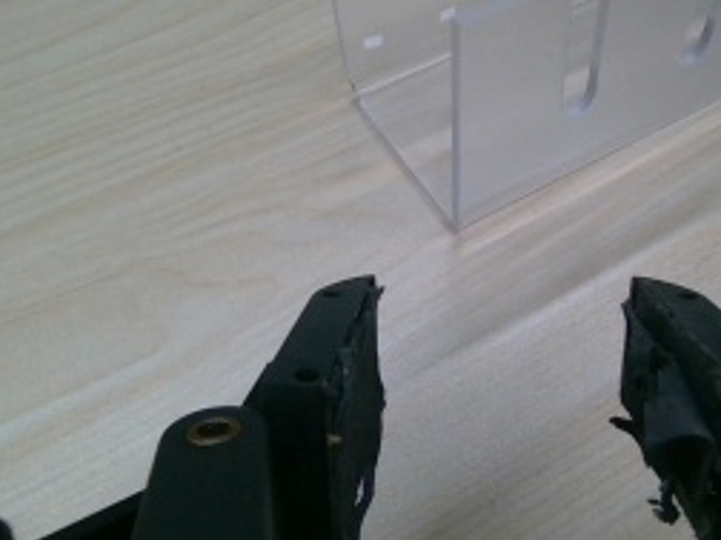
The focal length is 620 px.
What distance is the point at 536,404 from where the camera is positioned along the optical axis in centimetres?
14.7

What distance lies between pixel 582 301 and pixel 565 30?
0.225 feet

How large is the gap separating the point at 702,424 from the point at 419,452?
0.082 m

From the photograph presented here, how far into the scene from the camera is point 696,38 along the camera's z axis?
6.19 inches

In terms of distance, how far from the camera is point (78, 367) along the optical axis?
0.560 ft

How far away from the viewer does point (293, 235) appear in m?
0.185

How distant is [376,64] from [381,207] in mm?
50

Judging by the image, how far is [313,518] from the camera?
76mm

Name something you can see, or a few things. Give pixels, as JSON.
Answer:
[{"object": "clear acrylic rack", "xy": [519, 84]}]

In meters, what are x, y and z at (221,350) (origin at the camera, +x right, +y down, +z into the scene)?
(-0.035, 0.021, 0.168)

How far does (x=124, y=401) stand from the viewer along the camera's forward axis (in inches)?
6.44

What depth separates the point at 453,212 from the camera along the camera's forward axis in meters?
0.170

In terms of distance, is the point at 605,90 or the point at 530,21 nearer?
the point at 530,21

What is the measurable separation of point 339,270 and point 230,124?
0.070 meters

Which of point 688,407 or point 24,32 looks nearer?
point 688,407

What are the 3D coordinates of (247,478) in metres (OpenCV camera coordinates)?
(-0.011, 0.021, 0.064)

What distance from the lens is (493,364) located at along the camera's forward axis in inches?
6.08

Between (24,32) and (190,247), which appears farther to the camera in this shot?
(24,32)
